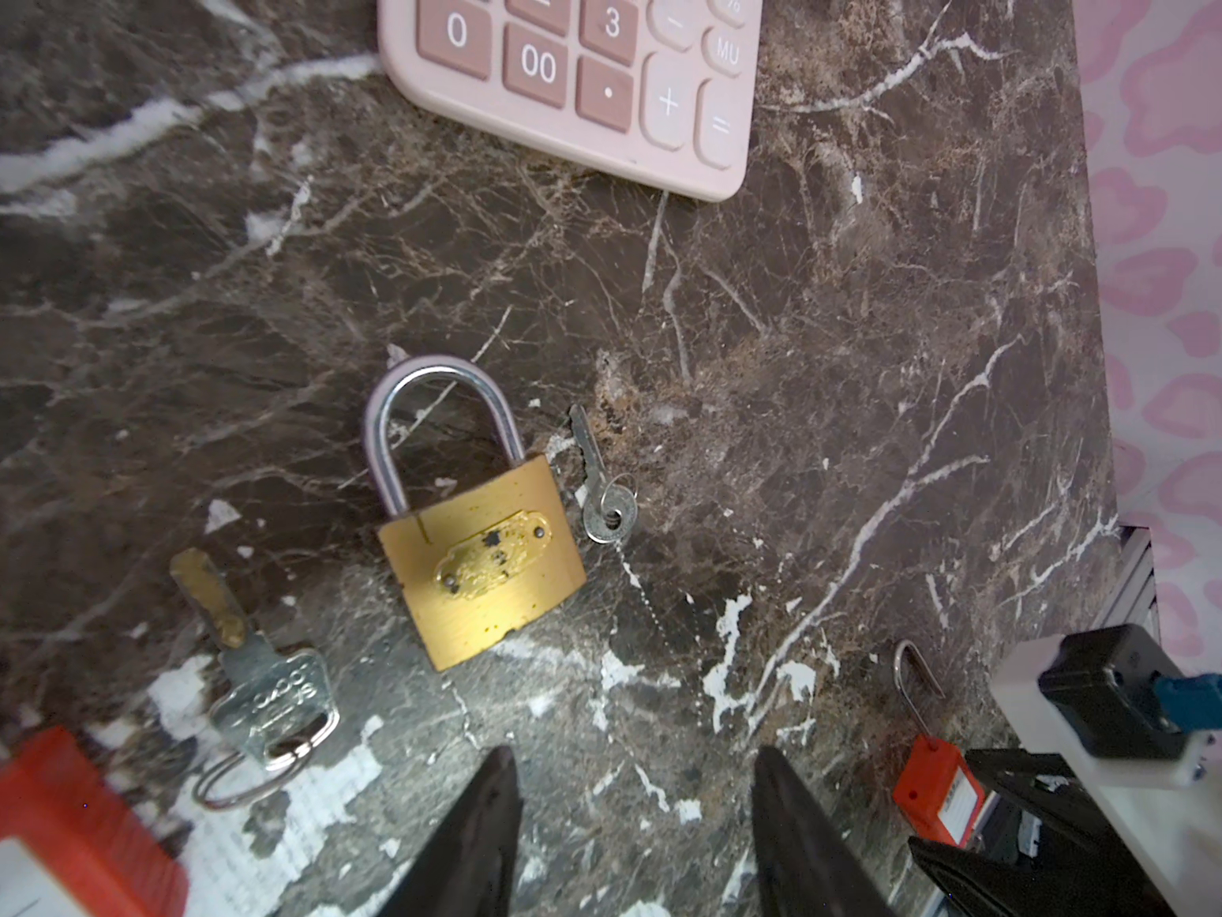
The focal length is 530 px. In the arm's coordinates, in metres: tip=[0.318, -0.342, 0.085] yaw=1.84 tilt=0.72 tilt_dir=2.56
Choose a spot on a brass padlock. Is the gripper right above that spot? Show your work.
Brass padlock: at (486, 564)
Spot straight below the gripper: (482, 653)
Offset right in the image ≈ -0.005 m
Offset up in the image ≈ 0.028 m
Image right, in the arm's axes = (cos(yaw), sin(yaw)) = (cos(1.84), sin(1.84)) = (-0.266, 0.964)
Image up, in the arm's axes = (-sin(yaw), cos(yaw)) = (-0.964, -0.266)
Move = offset right × image right + offset up × image up = -0.005 × (-0.266, 0.964) + 0.028 × (-0.964, -0.266) = (-0.026, -0.012) m
Target = tip + move = (0.318, -0.342) + (-0.026, -0.012) = (0.292, -0.354) m
Length of the move = √((-0.026)² + (-0.012)²) = 0.029 m
Lined up (within 0.02 m)? 0.029 ≥ 0.02, so no
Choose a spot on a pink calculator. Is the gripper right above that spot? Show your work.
Pink calculator: at (617, 84)
Spot straight below the gripper: (482, 653)
Offset right in the image ≈ 0.033 m
Offset up in the image ≈ 0.157 m
Image right, in the arm's axes = (cos(yaw), sin(yaw)) = (cos(1.84), sin(1.84)) = (-0.266, 0.964)
Image up, in the arm's axes = (-sin(yaw), cos(yaw)) = (-0.964, -0.266)
Move = offset right × image right + offset up × image up = 0.033 × (-0.266, 0.964) + 0.157 × (-0.964, -0.266) = (-0.160, -0.010) m
Target = tip + move = (0.318, -0.342) + (-0.160, -0.010) = (0.158, -0.352) m
Length of the move = √((-0.160)² + (-0.010)²) = 0.160 m
Lined up (within 0.02 m)? 0.160 ≥ 0.02, so no
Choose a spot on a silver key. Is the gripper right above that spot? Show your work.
Silver key: at (607, 498)
Spot straight below the gripper: (482, 653)
Offset right in the image ≈ 0.040 m
Offset up in the image ≈ 0.042 m
Image right, in the arm's axes = (cos(yaw), sin(yaw)) = (cos(1.84), sin(1.84)) = (-0.266, 0.964)
Image up, in the arm's axes = (-sin(yaw), cos(yaw)) = (-0.964, -0.266)
Move = offset right × image right + offset up × image up = 0.040 × (-0.266, 0.964) + 0.042 × (-0.964, -0.266) = (-0.051, 0.027) m
Target = tip + move = (0.318, -0.342) + (-0.051, 0.027) = (0.267, -0.315) m
Length of the move = √((-0.051)² + 0.027²) = 0.058 m
Lined up (within 0.02 m)? 0.058 ≥ 0.02, so no
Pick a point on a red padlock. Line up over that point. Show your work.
Red padlock: at (938, 794)
Spot straight below the gripper: (482, 653)
Offset right in the image ≈ 0.230 m
Offset up in the image ≈ -0.106 m
Image right, in the arm's axes = (cos(yaw), sin(yaw)) = (cos(1.84), sin(1.84)) = (-0.266, 0.964)
Image up, in the arm's axes = (-sin(yaw), cos(yaw)) = (-0.964, -0.266)
Move = offset right × image right + offset up × image up = 0.230 × (-0.266, 0.964) + (-0.106) × (-0.964, -0.266) = (0.041, 0.250) m
Target = tip + move = (0.318, -0.342) + (0.041, 0.250) = (0.359, -0.092) m
Length of the move = √(0.041² + 0.250²) = 0.253 m
Lined up to begin with (within 0.02 m)? 0.253 ≥ 0.02, so no
